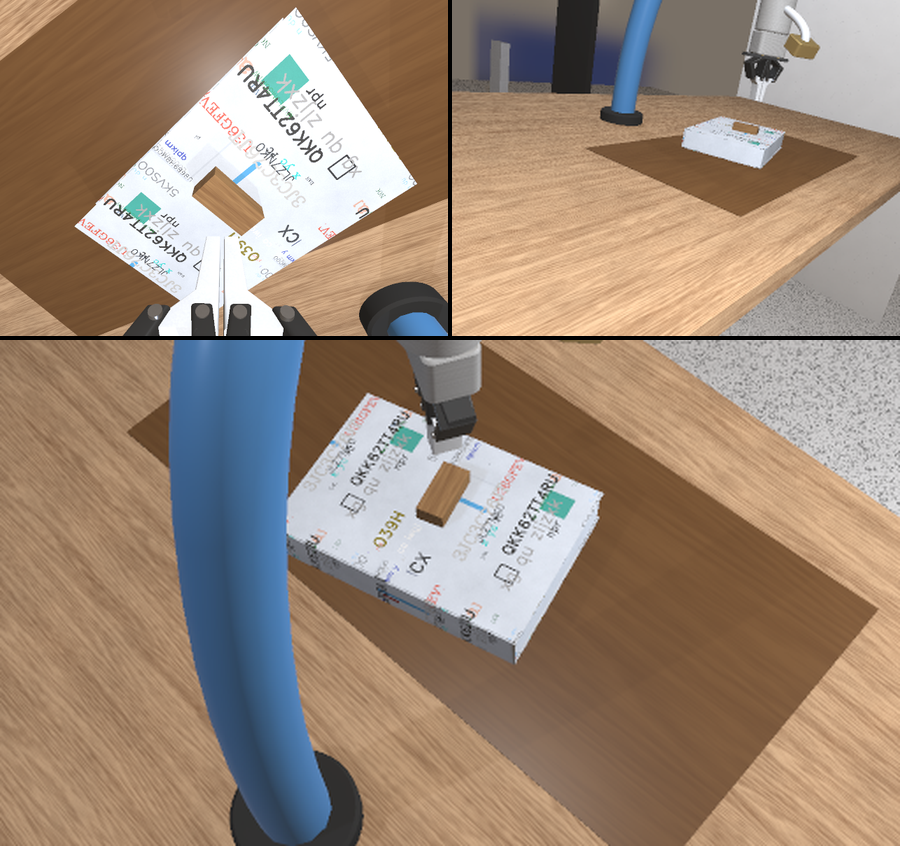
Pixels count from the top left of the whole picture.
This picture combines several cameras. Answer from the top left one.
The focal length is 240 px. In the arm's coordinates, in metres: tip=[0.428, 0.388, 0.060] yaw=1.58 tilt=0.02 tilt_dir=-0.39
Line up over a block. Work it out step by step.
Block: at (228, 202)
Where the gripper would land: (223, 200)
Gap right in the image ≈ 0.004 m
Gap up in the image ≈ -0.001 m
Image right, in the arm's axes = (cos(yaw), sin(yaw)) = (cos(1.58), sin(1.58)) = (-0.009, 1.000)
Image up, in the arm's axes = (-sin(yaw), cos(yaw)) = (-1.000, -0.009)
Move = gap right × image right + gap up × image up = 0.004 × (-0.009, 1.000) + (-0.001) × (-1.000, -0.009) = (0.001, 0.004) m
Goal = tip + move = (0.428, 0.388) + (0.001, 0.004) = (0.429, 0.392) m
Distance to move = √(0.001² + 0.004²) = 0.004 m
Already lined up (within 0.02 m)? 0.004 < 0.02, so yes
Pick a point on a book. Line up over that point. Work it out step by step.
Book: at (270, 152)
Where the gripper would land: (223, 200)
Gap right in the image ≈ 0.031 m
Gap up in the image ≈ 0.031 m
Image right, in the arm's axes = (cos(yaw), sin(yaw)) = (cos(1.58), sin(1.58)) = (-0.009, 1.000)
Image up, in the arm's axes = (-sin(yaw), cos(yaw)) = (-1.000, -0.009)
Move = gap right × image right + gap up × image up = 0.031 × (-0.009, 1.000) + 0.031 × (-1.000, -0.009) = (-0.031, 0.031) m
Goal = tip + move = (0.428, 0.388) + (-0.031, 0.031) = (0.397, 0.419) m
Distance to move = √((-0.031)² + 0.031²) = 0.044 m
Already lined up (within 0.02 m)? 0.044 ≥ 0.02, so no
